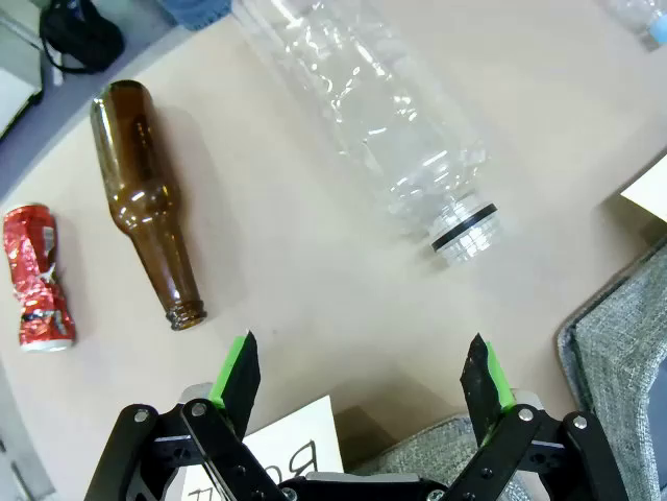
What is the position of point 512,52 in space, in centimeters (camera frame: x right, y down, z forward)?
(13.7, -15.6, 23.8)

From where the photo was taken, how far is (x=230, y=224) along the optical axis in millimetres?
260

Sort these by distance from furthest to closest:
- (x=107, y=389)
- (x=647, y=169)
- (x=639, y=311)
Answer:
(x=107, y=389) → (x=647, y=169) → (x=639, y=311)

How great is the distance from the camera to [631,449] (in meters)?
0.120

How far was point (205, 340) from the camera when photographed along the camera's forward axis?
0.842 feet

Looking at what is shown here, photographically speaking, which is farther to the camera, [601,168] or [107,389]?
[107,389]

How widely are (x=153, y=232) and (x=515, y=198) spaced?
24.0 cm

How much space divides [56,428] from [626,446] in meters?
0.451

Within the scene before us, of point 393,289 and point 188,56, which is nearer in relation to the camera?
point 393,289

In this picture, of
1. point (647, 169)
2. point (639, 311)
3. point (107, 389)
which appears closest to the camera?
point (639, 311)

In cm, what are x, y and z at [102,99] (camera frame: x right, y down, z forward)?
(-17.1, -11.5, 22.6)

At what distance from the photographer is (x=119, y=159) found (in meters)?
0.223

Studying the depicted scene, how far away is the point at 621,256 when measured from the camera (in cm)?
21.4

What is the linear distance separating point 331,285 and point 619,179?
22.7 cm

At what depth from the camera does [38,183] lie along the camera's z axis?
0.993 ft

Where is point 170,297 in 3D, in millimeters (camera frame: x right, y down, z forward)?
(-104, 27, 226)

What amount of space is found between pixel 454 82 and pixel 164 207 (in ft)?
0.723

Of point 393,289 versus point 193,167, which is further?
point 193,167

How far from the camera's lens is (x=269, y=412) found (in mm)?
245

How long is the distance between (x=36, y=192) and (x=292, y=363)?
0.317m

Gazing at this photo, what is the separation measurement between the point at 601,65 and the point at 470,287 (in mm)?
220

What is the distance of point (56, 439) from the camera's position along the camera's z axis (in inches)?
10.86

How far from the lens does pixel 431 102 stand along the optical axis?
24.5cm
